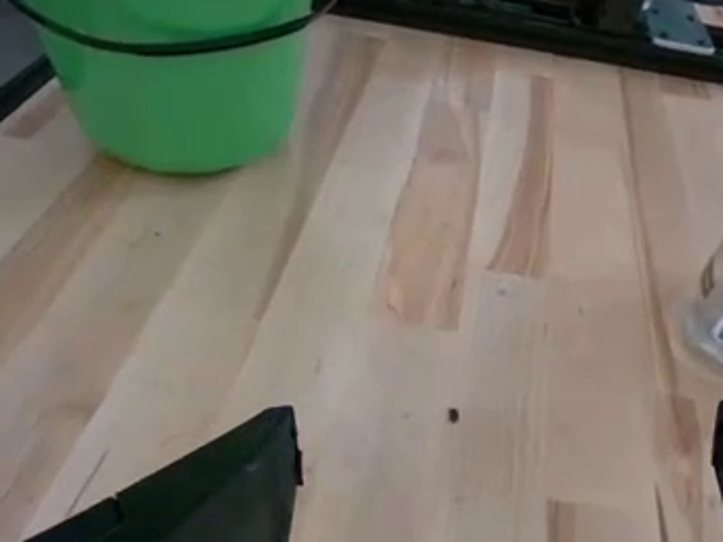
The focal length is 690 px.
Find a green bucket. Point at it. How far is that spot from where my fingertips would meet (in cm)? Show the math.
Where the fingertips would meet: at (524, 444), depth ≈ 10.9 cm
Green bucket: at (190, 112), depth ≈ 33.3 cm
Ahead = object depth − fingertip depth = 33.3 − 10.9 = 22.4 cm
Right of the fingertips ≈ -14.1 cm
Down from the fingertips ≈ -12.3 cm
Total distance = √(ahead² + right² + down²) = √(22.4² + (-14.1)² + (-12.3)²) = 29.2 cm
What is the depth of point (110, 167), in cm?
37.1
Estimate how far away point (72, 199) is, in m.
0.35
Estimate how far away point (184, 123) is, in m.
0.34
